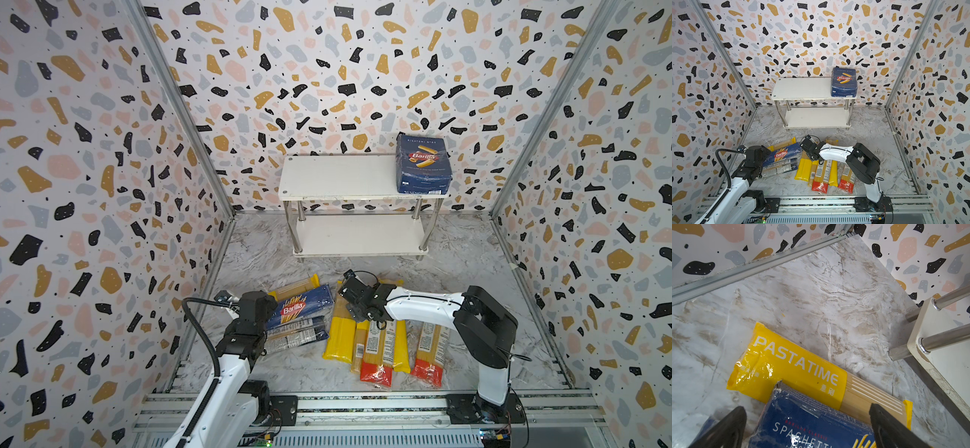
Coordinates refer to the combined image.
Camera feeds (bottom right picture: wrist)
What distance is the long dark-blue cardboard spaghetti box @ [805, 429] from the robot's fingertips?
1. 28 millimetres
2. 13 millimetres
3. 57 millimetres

3.

